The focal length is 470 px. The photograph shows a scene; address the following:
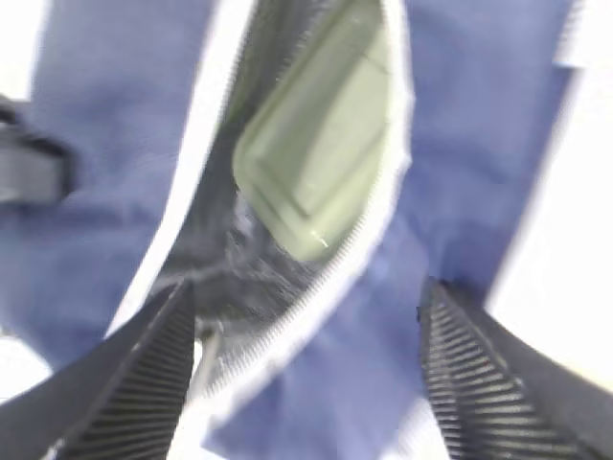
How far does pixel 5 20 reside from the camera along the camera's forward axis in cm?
32.5

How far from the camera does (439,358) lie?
0.341 feet

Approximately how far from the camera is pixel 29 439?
59 mm

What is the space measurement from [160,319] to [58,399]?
0.027 meters

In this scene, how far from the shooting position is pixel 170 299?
10.4 centimetres

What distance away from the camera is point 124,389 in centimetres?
7.7

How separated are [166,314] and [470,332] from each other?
61 millimetres

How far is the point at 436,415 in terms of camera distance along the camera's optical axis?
10.7 centimetres

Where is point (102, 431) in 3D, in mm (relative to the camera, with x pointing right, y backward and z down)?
(-30, -69, 32)

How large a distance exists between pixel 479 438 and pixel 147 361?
6.1cm

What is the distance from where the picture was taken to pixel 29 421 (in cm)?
6.4

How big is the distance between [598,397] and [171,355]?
7.8cm

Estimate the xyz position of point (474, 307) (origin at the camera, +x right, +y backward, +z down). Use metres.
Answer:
(0.035, -0.101, 0.020)

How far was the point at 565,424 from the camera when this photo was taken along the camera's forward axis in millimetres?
63

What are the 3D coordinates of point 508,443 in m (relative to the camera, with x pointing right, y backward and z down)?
(0.030, -0.072, 0.035)

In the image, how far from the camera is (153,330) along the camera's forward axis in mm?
92
